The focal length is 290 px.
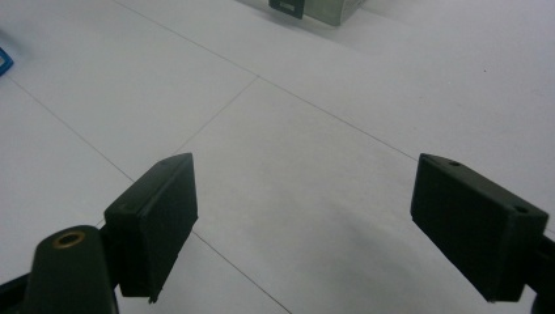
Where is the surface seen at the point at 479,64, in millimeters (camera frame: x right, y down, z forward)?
(132, -60, 183)

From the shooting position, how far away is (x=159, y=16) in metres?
0.210

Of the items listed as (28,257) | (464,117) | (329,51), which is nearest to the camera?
(28,257)

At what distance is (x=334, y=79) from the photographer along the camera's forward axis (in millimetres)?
176

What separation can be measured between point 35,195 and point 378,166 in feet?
0.563

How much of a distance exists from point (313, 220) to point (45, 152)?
5.76 inches

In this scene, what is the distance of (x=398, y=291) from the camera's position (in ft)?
0.381

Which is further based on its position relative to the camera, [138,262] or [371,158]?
[371,158]

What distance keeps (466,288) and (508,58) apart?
15.7 cm

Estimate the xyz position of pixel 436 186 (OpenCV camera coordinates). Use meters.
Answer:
(0.047, 0.009, 0.083)

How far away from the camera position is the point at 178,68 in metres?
0.182

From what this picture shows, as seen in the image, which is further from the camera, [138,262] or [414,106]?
[414,106]

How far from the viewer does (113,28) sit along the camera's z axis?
0.205m

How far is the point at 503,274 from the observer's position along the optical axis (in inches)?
2.49

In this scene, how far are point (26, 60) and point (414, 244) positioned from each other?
0.256 m

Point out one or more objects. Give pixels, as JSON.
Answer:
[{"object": "case", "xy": [314, 11]}]

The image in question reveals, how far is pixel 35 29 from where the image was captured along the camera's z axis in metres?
0.204

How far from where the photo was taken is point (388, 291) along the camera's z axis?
0.116 m
